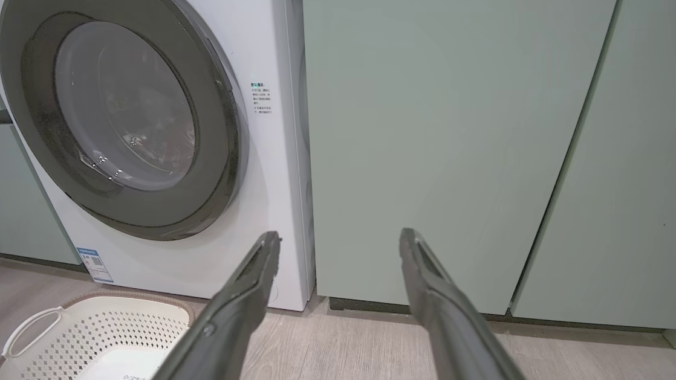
**please estimate depth for point (44, 116)
I need it in m. A rough figure will do.**
The depth is 0.54m.

**Estimate the distance between the camera and point (623, 232). I need it in m. A rough figure will do.**
It's 0.50m away.

**What's the camera's distance to point (343, 110) in m? A rough figure will do.**
Its depth is about 0.47m.

